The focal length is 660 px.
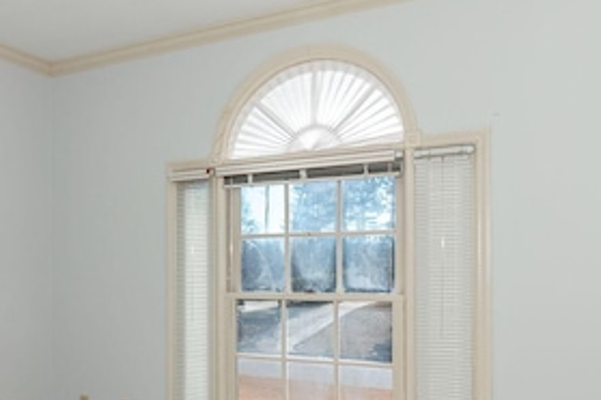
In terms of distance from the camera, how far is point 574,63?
3116 millimetres

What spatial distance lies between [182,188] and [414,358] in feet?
5.29

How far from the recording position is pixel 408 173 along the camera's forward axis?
10.8 ft

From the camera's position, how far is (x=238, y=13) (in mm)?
3637

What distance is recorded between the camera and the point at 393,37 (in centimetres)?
345

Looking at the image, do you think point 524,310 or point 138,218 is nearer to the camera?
point 524,310

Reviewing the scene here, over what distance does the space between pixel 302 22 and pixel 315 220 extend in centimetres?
102

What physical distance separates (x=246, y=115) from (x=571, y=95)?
156cm

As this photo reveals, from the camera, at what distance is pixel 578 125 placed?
10.1 ft

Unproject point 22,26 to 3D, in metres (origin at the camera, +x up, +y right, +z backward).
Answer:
(0.95, -1.54, -3.61)

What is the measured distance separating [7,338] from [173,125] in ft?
5.32

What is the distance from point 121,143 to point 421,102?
5.80 ft

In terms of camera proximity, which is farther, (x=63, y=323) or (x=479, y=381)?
(x=63, y=323)

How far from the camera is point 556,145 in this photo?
3.09 meters

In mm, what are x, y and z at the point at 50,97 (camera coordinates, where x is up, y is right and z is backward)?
(669, -1646, -4262)

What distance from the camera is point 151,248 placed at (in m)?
3.84

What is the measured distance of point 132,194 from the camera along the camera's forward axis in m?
3.93

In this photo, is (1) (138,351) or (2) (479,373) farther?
(1) (138,351)

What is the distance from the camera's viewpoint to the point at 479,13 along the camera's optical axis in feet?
10.8

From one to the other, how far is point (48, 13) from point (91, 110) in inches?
30.5

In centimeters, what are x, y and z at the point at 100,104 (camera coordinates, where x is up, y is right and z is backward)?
(59, -126, -410)
